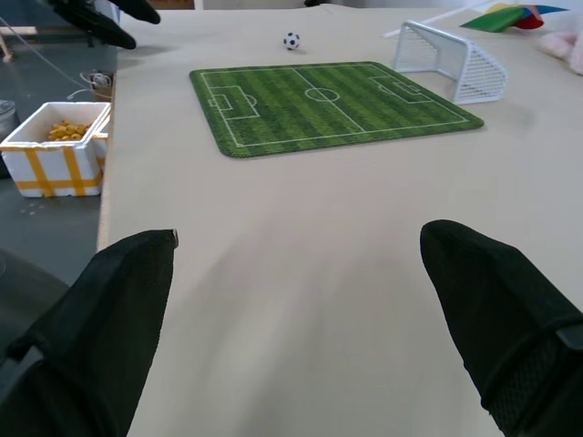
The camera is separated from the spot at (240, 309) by 5.9 inches.
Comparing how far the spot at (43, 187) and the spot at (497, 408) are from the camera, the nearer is the spot at (497, 408).
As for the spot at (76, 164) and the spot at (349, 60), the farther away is the spot at (76, 164).
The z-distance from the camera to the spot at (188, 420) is 4.5 inches.
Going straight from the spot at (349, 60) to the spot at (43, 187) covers 50.7 inches.
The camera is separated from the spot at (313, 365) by 5.1 inches.
